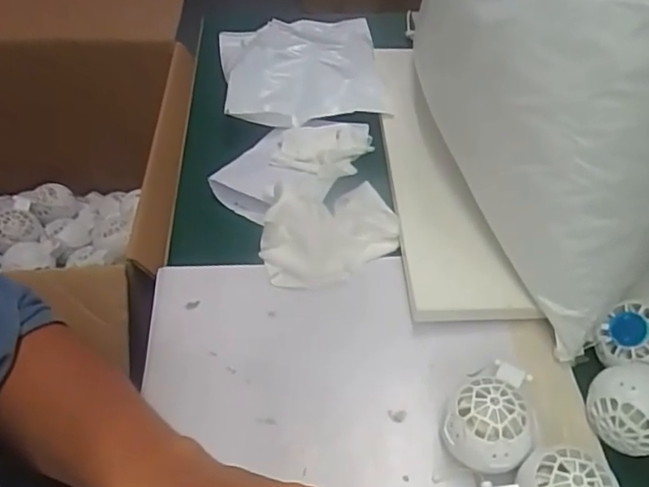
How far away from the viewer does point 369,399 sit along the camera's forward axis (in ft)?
1.50

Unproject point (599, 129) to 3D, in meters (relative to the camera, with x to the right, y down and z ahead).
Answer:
(0.190, -0.078, 0.401)

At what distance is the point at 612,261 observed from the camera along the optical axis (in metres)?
0.44

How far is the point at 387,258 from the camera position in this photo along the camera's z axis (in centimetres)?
54.5

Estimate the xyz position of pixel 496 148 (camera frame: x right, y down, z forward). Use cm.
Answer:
(13.0, -7.2, 44.5)

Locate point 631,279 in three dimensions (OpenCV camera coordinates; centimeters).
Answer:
(24.1, 2.8, 45.7)

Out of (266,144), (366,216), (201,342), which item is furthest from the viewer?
(266,144)

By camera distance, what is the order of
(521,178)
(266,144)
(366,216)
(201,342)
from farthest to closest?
(266,144) → (366,216) → (201,342) → (521,178)

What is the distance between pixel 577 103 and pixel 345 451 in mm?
295

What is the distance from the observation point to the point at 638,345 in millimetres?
436

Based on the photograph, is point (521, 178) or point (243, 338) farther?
point (243, 338)

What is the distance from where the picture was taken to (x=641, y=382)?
1.338 feet

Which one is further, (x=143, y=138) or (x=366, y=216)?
(x=143, y=138)

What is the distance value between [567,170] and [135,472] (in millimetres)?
336

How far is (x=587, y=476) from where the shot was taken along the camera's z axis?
355mm

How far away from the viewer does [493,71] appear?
43.1 cm

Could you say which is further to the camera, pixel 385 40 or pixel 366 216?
pixel 385 40

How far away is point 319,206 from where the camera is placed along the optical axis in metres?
0.56

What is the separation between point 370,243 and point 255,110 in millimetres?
213

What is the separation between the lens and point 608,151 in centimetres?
40.8

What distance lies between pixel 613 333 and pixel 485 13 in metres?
0.26

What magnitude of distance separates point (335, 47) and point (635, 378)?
0.50 metres

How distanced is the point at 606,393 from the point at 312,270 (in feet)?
0.84
